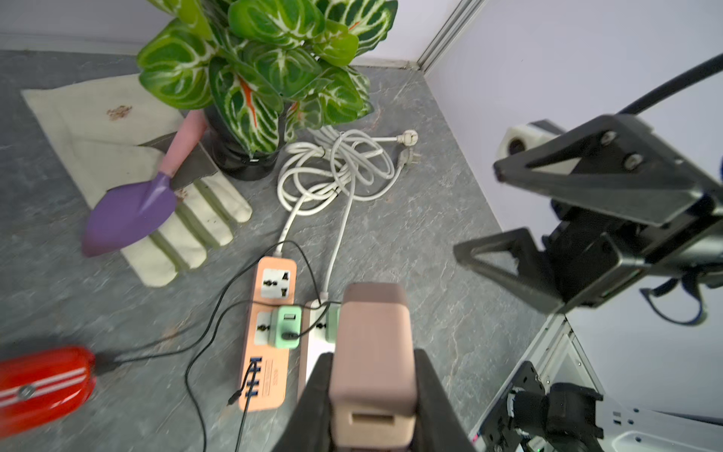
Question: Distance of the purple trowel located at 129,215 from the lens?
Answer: 290 mm

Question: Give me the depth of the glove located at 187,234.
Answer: 307 mm

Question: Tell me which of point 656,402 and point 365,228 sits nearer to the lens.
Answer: Point 365,228

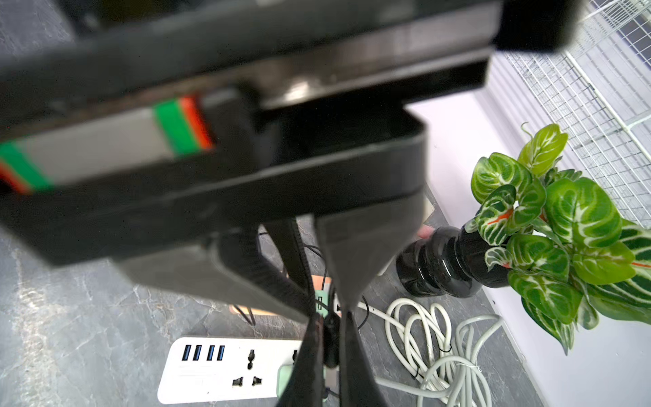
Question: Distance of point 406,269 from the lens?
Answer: 398 mm

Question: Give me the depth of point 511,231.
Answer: 224 mm

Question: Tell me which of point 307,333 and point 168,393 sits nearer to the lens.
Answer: Point 307,333

